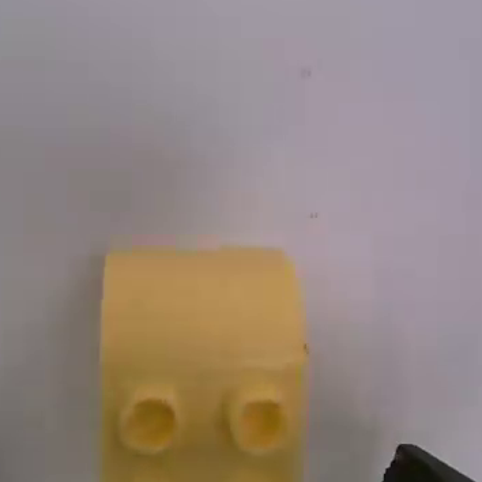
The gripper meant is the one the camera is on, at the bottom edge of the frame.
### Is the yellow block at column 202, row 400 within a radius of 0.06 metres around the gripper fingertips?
yes

